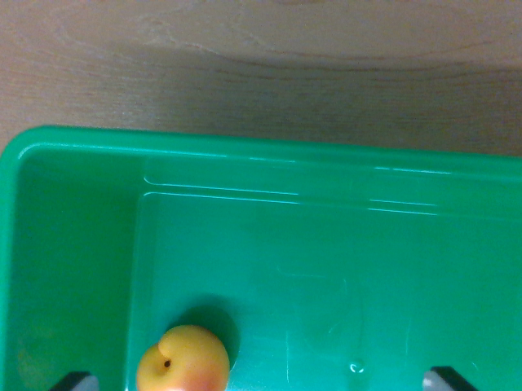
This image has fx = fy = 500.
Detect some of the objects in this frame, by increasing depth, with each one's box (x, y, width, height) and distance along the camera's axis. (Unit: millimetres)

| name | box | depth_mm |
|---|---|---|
| yellow peach | [137, 325, 93, 66] | 326 |
| green plastic bin | [0, 127, 522, 264] | 364 |

